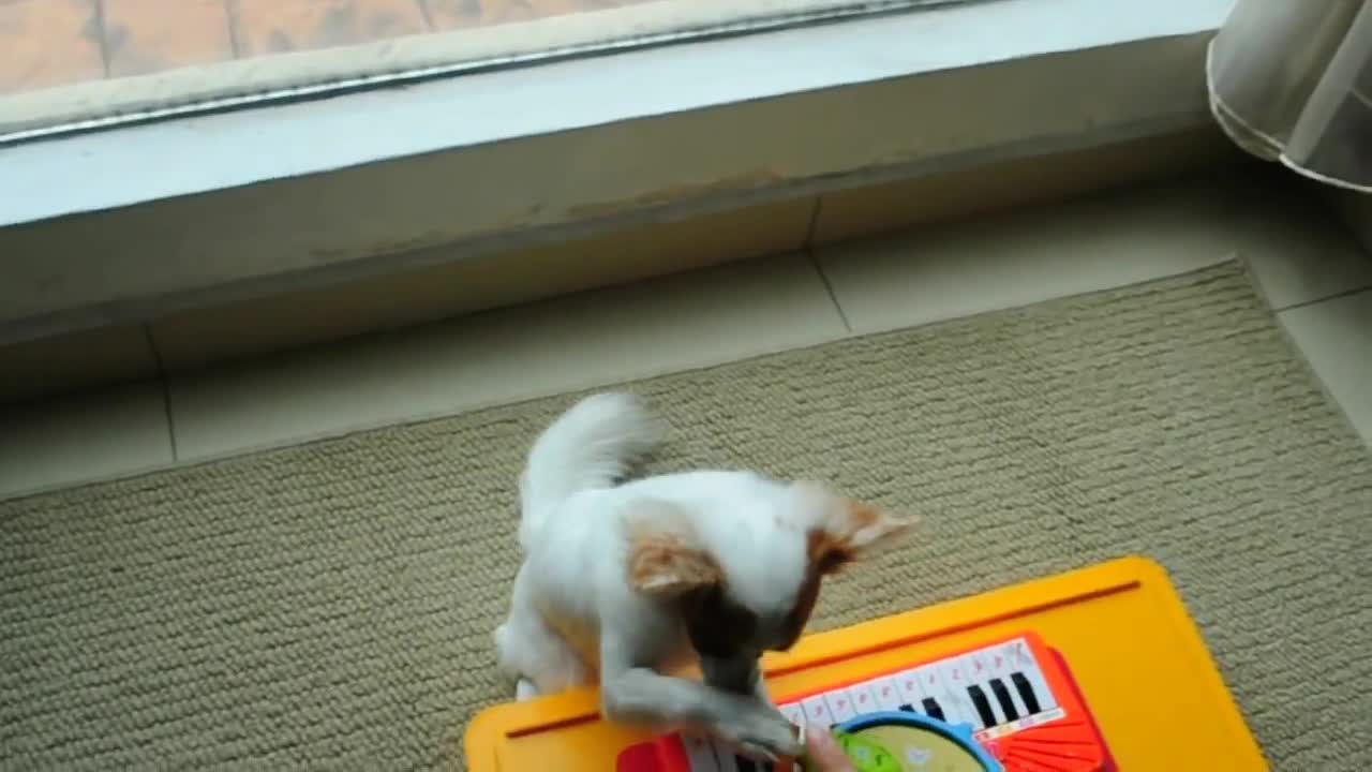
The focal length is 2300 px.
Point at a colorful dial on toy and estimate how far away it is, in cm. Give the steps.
Pixel: (909, 751)
Edge pixels: (844, 745), (985, 766)
Size in pixels = √((985 - 844)² + (766 - 745)²) = 143 px
Physical size ≈ 9.7 cm
Distance from the camera = focal length × physical size / size in pixels = 2300 × 9.7 / 143 = 156.0 cm
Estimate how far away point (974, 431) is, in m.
1.957
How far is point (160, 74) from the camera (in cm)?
184.9
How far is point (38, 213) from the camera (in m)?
1.750
